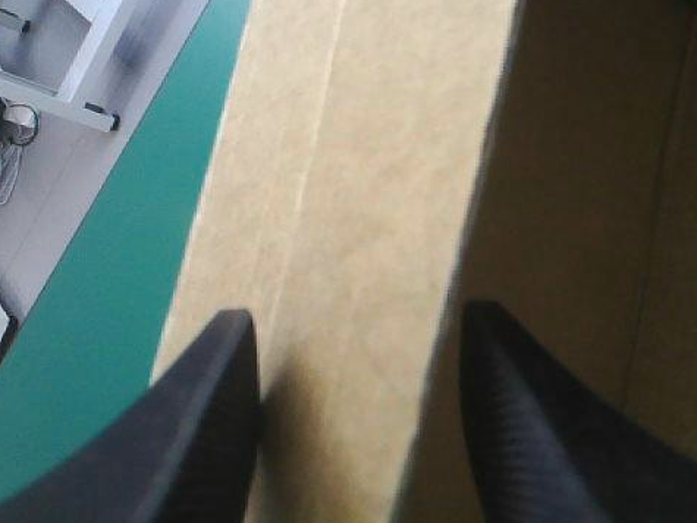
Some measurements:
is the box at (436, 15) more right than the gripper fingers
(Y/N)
Y.
